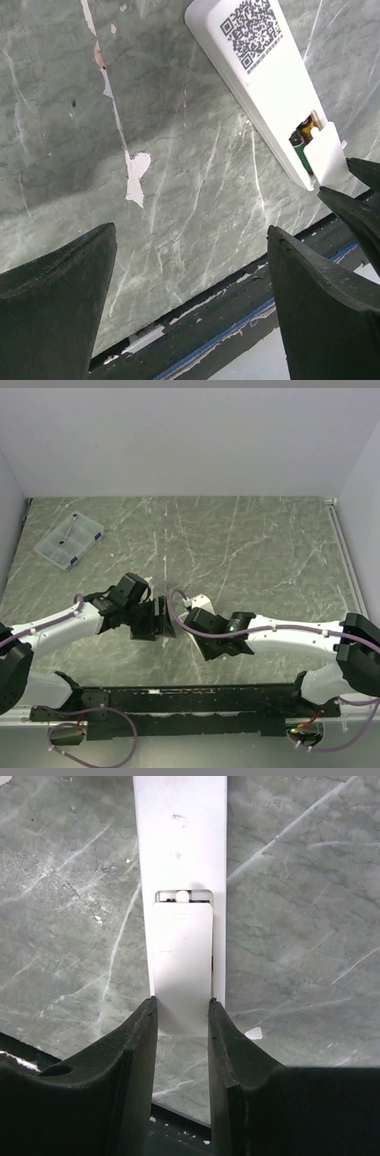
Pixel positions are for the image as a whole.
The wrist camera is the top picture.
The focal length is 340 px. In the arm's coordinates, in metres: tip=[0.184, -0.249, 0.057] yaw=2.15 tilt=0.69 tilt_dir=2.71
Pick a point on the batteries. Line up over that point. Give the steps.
Batteries: at (300, 140)
Where the gripper would land: (141, 185)
Offset right in the image ≈ 0.096 m
Offset up in the image ≈ 0.012 m
Image right, in the arm's axes = (cos(yaw), sin(yaw)) = (cos(2.15), sin(2.15)) = (-0.547, 0.837)
Image up, in the arm's axes = (-sin(yaw), cos(yaw)) = (-0.837, -0.547)
Move = offset right × image right + offset up × image up = 0.096 × (-0.547, 0.837) + 0.012 × (-0.837, -0.547) = (-0.063, 0.074) m
Goal = tip + move = (0.184, -0.249) + (-0.063, 0.074) = (0.121, -0.175) m
Length of the move = √((-0.063)² + 0.074²) = 0.097 m
Lined up to begin with (within 0.02 m)? 0.097 ≥ 0.02, so no
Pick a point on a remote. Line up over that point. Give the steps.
Remote: at (257, 71)
Where the gripper would land: (141, 185)
Offset right in the image ≈ 0.054 m
Offset up in the image ≈ 0.058 m
Image right, in the arm's axes = (cos(yaw), sin(yaw)) = (cos(2.15), sin(2.15)) = (-0.547, 0.837)
Image up, in the arm's axes = (-sin(yaw), cos(yaw)) = (-0.837, -0.547)
Move = offset right × image right + offset up × image up = 0.054 × (-0.547, 0.837) + 0.058 × (-0.837, -0.547) = (-0.078, 0.013) m
Goal = tip + move = (0.184, -0.249) + (-0.078, 0.013) = (0.106, -0.236) m
Length of the move = √((-0.078)² + 0.013²) = 0.079 m
Lined up to begin with (within 0.02 m)? 0.079 ≥ 0.02, so no
